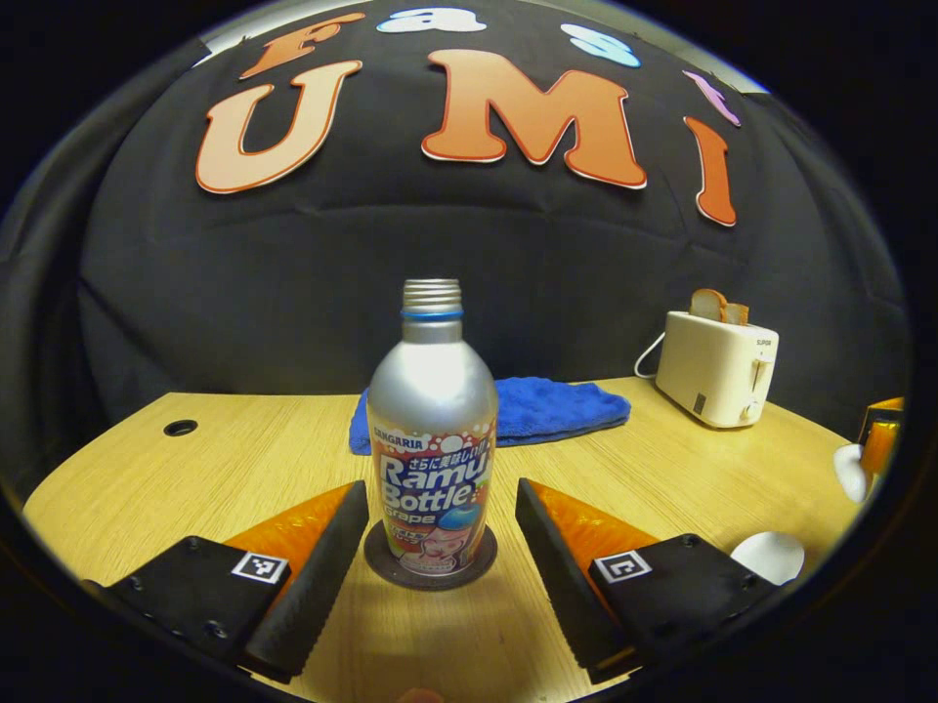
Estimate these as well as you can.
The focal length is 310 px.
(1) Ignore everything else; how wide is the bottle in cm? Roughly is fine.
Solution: approx. 5 cm
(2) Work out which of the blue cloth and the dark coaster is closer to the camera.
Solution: the dark coaster
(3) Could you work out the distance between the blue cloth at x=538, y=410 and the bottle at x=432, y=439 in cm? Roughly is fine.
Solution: approx. 27 cm
